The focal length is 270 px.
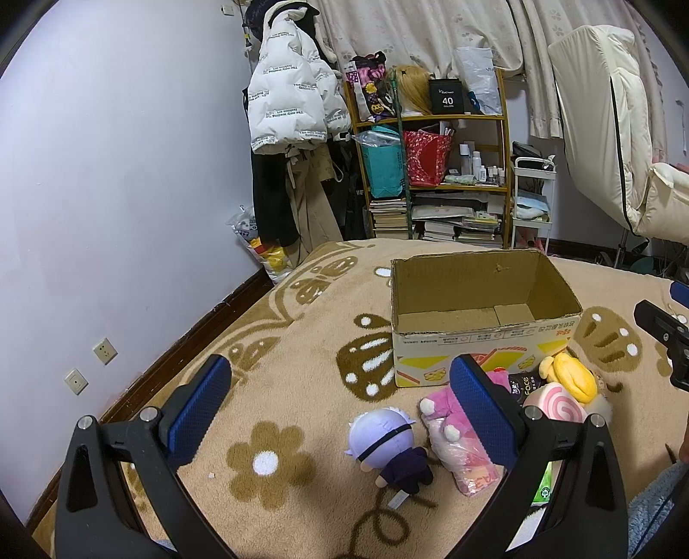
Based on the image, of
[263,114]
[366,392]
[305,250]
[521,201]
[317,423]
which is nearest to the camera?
[317,423]

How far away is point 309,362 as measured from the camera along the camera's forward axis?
15.04 inches

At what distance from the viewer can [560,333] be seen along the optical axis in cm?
22.8

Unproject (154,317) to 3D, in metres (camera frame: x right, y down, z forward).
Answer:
(-0.809, 0.160, 0.941)

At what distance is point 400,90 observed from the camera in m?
0.920

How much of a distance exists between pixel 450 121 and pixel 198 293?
1.405 metres

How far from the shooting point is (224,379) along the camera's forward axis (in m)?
0.095

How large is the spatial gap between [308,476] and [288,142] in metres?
0.957

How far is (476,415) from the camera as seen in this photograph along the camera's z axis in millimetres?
78

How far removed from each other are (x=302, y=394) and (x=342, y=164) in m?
1.211

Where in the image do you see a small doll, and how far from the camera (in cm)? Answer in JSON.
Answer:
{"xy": [388, 447], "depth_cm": 22.0}

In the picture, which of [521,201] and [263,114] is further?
[521,201]

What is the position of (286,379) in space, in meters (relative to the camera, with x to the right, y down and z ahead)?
(-0.079, 0.144, 0.363)

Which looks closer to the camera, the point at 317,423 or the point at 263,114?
the point at 317,423

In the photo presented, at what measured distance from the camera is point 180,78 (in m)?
0.788

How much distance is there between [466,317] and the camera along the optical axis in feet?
1.288

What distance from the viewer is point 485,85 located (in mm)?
743

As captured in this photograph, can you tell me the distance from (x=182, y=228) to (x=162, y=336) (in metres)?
0.497
